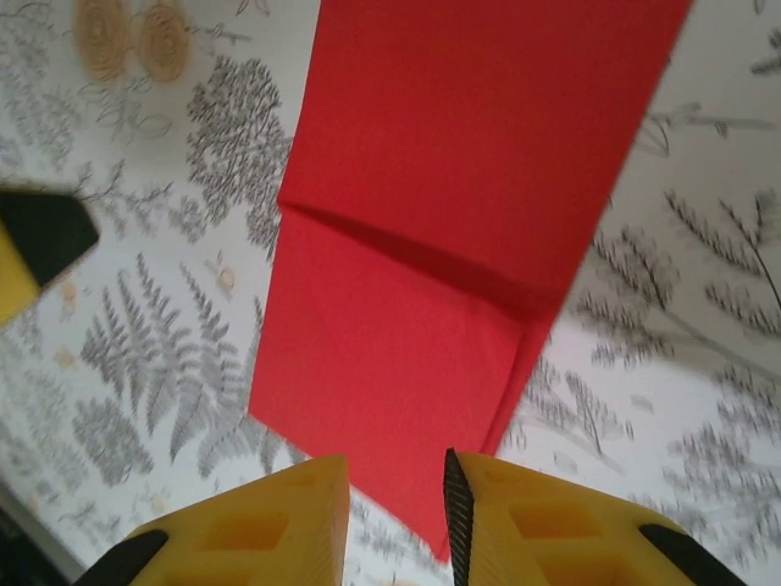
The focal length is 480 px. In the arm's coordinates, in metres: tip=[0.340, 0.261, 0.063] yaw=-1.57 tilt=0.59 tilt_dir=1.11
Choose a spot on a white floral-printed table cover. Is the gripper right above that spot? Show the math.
White floral-printed table cover: pixel (652, 402)
Where the gripper would land: (489, 387)
Gap right in the image ≈ 0.041 m
Gap up in the image ≈ 0.004 m
Image right, in the arm's axes = (cos(yaw), sin(yaw)) = (cos(-1.57), sin(-1.57)) = (0.001, -1.000)
Image up, in the arm's axes = (-sin(yaw), cos(yaw)) = (1.000, 0.001)
Move = gap right · image right + gap up · image up = 0.041 · (0.001, -1.000) + 0.004 · (1.000, 0.001) = (0.004, -0.041) m
New position = tip + move = (0.340, 0.261) + (0.004, -0.041) = (0.344, 0.220) m
Length of the move = √(0.004² + (-0.041)²) = 0.041 m
Lined up (within 0.02 m)? 0.041 ≥ 0.02, so no
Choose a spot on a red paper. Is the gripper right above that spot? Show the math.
Red paper: pixel (467, 128)
Where the gripper would land: (489, 387)
Gap right in the image ≈ -0.007 m
Gap up in the image ≈ 0.071 m
Image right, in the arm's axes = (cos(yaw), sin(yaw)) = (cos(-1.57), sin(-1.57)) = (0.001, -1.000)
Image up, in the arm's axes = (-sin(yaw), cos(yaw)) = (1.000, 0.001)
Move = gap right · image right + gap up · image up = -0.007 · (0.001, -1.000) + 0.071 · (1.000, 0.001) = (0.071, 0.007) m
New position = tip + move = (0.340, 0.261) + (0.071, 0.007) = (0.411, 0.268) m
Length of the move = √(0.071² + 0.007²) = 0.071 m
Lined up (within 0.02 m)? 0.071 ≥ 0.02, so no
